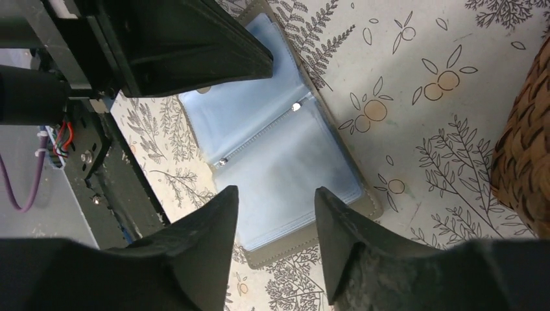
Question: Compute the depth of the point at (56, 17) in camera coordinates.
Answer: Roughly 4.5 in.

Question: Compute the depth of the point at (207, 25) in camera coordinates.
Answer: Roughly 5.7 in.

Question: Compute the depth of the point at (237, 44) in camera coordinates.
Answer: Roughly 6.1 in.

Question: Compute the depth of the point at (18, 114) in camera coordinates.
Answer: Roughly 11.3 in.

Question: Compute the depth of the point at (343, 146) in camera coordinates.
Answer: Roughly 6.5 in.

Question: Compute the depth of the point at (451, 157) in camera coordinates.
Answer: Roughly 5.4 in.

